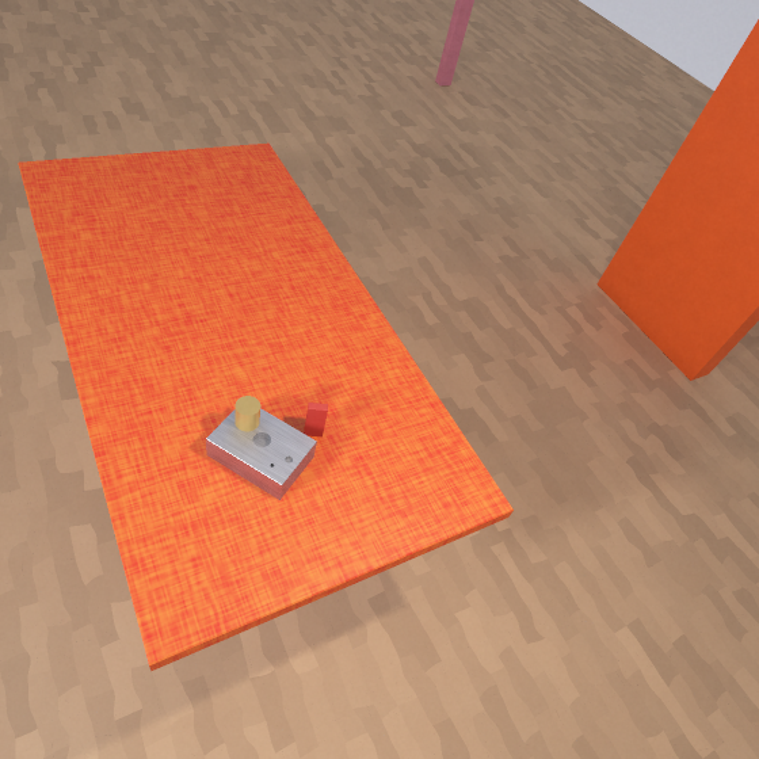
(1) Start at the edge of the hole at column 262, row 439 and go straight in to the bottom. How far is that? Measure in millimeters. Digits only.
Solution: 16
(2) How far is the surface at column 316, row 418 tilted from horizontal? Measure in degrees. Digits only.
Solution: 90
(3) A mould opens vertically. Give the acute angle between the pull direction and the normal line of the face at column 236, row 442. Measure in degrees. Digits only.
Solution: 0
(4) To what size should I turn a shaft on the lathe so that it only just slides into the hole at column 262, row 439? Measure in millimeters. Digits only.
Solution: 28
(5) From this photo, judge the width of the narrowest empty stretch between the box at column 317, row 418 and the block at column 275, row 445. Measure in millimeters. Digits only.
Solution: 26
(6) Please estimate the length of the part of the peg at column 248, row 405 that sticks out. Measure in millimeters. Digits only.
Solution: 42
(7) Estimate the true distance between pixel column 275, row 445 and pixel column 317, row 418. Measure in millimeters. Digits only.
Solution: 84
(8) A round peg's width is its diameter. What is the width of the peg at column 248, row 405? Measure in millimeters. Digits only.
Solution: 38
